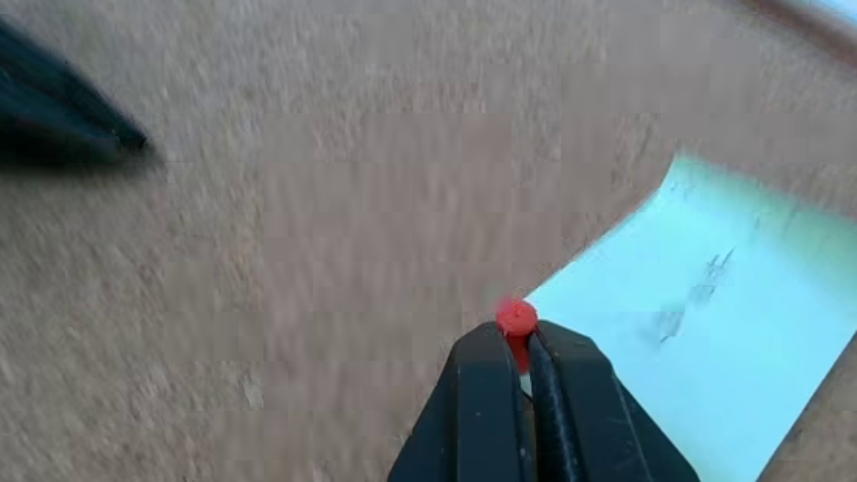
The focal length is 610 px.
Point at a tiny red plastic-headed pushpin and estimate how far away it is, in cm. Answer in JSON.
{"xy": [515, 313], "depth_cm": 10.6}
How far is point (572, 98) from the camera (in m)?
0.16
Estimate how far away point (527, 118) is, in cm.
15.8
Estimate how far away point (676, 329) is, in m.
0.12
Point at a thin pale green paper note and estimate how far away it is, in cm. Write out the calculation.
Location: (721, 298)
Endpoints: (598, 241), (817, 386)
Apparent span = √((817 − 598)² + (386 − 241)²) = 263 px
True span ≈ 5.2 cm
Depth = focal length × true span / apparent span = 610 × 5.2 / 263 = 12.1 cm
